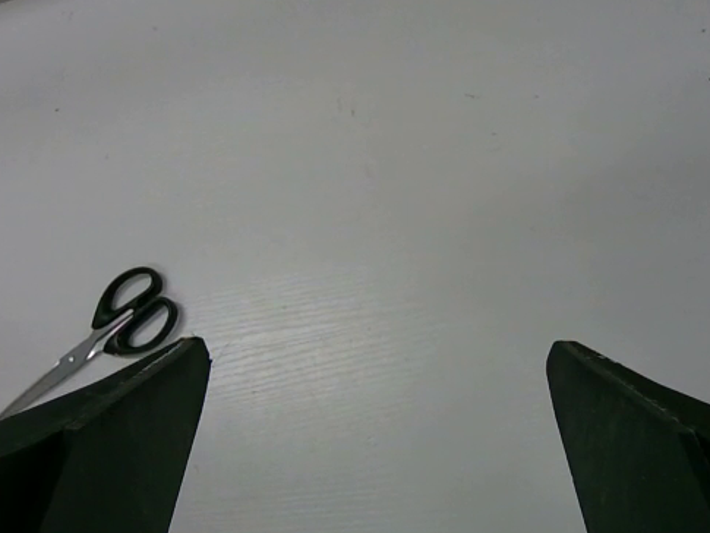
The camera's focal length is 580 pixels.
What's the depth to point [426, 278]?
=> The camera is separated from point [426, 278] by 380 millimetres.
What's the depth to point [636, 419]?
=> The camera is separated from point [636, 419] by 96 millimetres.
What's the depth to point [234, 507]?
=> The camera is separated from point [234, 507] by 362 millimetres.
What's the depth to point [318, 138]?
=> The camera is separated from point [318, 138] by 439 millimetres.
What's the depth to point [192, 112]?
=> The camera is separated from point [192, 112] by 480 millimetres.
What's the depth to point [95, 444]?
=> The camera is separated from point [95, 444] by 94 millimetres.
